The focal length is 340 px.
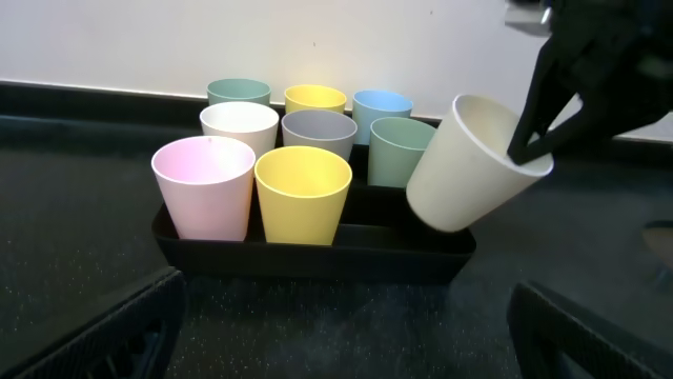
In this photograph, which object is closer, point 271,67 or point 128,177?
point 128,177

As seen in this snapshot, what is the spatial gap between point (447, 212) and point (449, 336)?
0.319 feet

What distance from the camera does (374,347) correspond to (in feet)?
0.816

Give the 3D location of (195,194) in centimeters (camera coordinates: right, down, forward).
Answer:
(-9.8, 0.3, 24.8)

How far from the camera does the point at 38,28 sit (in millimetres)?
452

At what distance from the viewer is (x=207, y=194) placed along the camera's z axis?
250 millimetres

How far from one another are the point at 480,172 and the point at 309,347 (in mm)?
169

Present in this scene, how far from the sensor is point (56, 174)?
0.389 m

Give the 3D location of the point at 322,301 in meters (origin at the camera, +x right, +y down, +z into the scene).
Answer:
(-0.006, 0.092, 0.281)

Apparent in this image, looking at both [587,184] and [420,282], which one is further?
[587,184]

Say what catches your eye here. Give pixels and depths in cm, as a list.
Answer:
- cream plastic cup [473, 170]: 22.4 cm
- black plastic tray [317, 258]: 28.0 cm

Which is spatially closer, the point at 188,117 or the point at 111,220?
the point at 111,220

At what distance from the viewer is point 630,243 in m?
0.411

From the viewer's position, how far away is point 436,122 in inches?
20.20

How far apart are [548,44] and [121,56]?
51.0 centimetres

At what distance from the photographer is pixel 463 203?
24.8cm

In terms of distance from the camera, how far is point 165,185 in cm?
25.1

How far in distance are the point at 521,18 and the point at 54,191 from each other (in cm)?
46.3
